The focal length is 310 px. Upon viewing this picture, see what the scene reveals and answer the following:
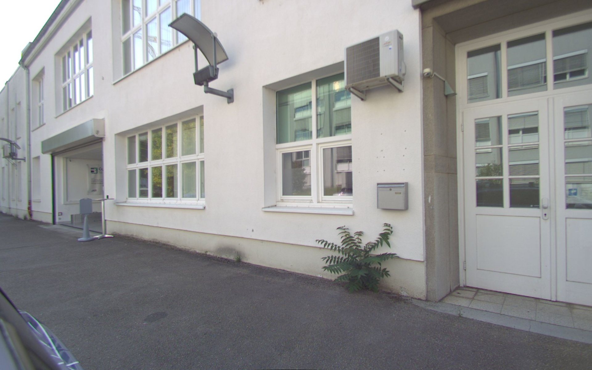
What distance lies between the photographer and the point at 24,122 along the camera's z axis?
17.3 m

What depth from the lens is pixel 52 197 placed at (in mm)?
14188

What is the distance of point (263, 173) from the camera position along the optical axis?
5.33 meters

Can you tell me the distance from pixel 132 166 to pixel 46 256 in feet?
11.3

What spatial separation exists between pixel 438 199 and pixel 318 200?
6.26 feet

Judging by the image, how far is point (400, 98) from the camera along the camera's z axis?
3.81 m

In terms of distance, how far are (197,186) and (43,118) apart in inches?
538

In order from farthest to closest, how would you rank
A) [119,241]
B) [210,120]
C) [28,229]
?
[28,229] > [119,241] > [210,120]

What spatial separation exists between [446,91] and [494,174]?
1.21m

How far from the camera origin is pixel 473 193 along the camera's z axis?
4.04 metres

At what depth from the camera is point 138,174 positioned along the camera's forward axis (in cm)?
922

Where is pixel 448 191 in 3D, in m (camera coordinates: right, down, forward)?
(1.92, 0.09, 3.76)

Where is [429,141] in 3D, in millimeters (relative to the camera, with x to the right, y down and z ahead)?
(1642, -485, 3652)

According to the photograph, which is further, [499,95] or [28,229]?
[28,229]

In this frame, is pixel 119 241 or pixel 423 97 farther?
pixel 119 241

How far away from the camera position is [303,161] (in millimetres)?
7278

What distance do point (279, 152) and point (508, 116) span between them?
3430 mm

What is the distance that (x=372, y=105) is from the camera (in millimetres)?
4079

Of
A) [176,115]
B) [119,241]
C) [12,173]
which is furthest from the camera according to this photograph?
[12,173]

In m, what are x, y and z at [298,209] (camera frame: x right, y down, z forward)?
(0.11, 0.41, 5.14)

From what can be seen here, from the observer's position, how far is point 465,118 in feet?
13.6

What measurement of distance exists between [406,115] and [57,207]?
1628 cm

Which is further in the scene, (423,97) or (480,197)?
(480,197)
